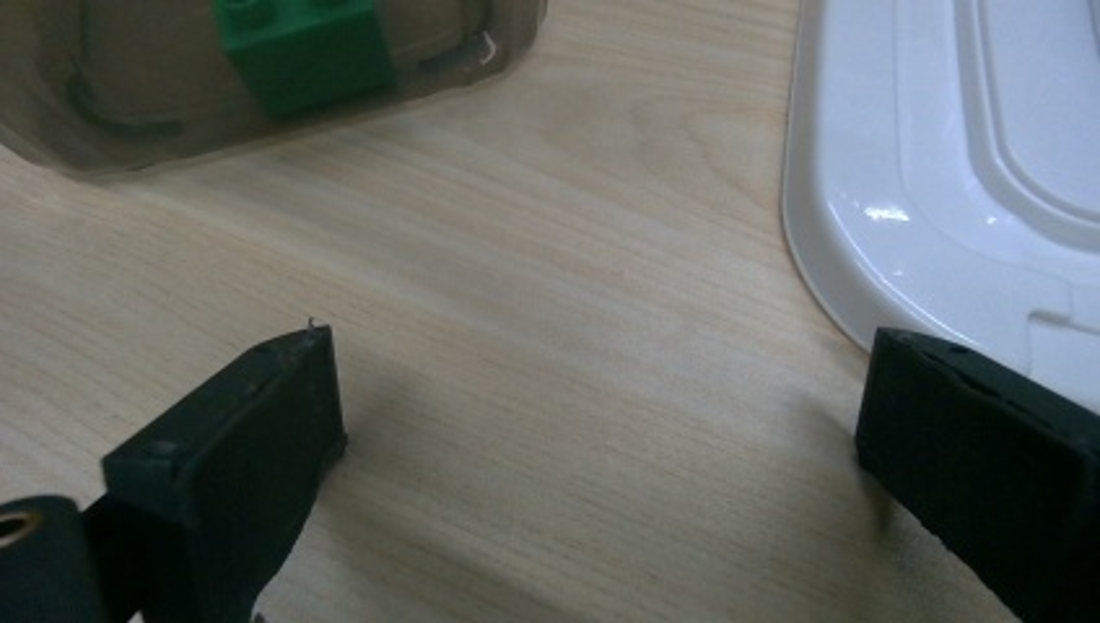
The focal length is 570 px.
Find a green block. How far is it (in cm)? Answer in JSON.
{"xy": [307, 50], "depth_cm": 11.4}
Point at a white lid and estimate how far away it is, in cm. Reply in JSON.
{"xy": [940, 185], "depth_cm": 11.2}
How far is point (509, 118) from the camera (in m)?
0.13
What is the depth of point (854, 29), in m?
0.13
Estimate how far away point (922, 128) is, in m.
0.12
